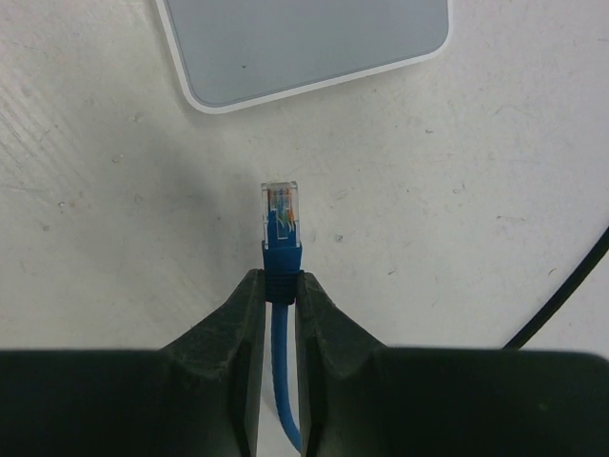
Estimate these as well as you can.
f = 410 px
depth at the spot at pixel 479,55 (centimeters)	18.9
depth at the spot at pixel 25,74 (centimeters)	13.1
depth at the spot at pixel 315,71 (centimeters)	14.3
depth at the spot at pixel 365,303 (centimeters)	21.7
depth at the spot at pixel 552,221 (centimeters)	24.5
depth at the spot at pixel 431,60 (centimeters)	18.2
